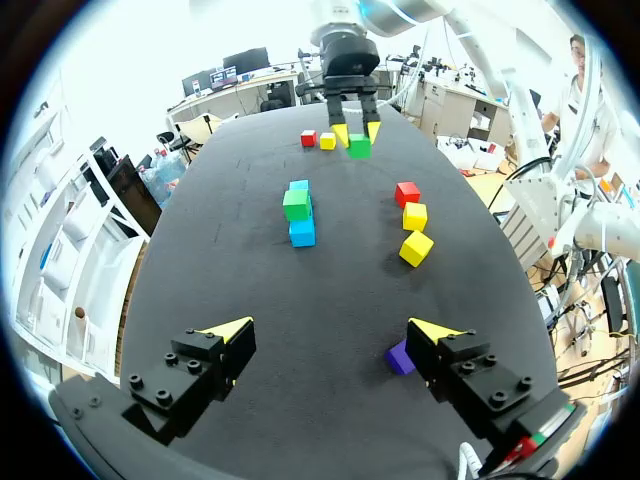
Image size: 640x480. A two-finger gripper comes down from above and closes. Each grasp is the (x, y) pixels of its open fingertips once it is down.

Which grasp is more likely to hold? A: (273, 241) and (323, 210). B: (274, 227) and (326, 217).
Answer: B

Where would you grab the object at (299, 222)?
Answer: [[280, 222], [319, 216]]

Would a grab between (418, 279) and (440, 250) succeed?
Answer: No

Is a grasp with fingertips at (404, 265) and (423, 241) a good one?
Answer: Yes

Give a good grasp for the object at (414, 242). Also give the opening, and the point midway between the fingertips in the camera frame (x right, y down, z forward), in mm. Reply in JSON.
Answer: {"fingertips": [[397, 244], [425, 269]], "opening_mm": 52, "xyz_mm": [108, 16, 264]}

